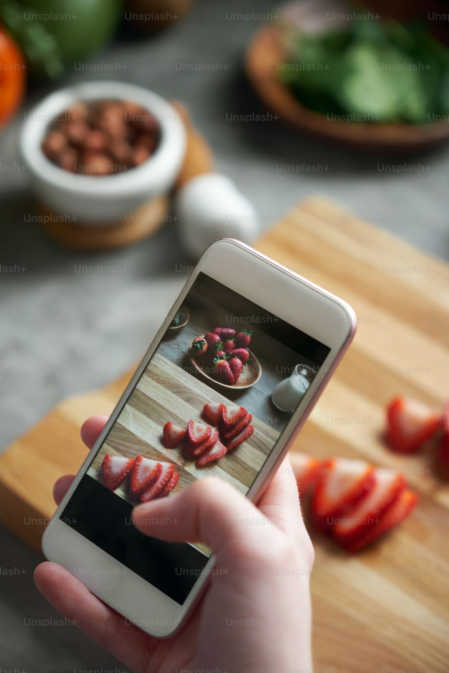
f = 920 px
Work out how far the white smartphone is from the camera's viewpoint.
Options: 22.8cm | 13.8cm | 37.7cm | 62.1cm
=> 37.7cm
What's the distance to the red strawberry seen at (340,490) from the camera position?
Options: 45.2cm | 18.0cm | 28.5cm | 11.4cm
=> 45.2cm
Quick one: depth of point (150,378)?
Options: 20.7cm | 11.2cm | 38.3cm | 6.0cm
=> 38.3cm
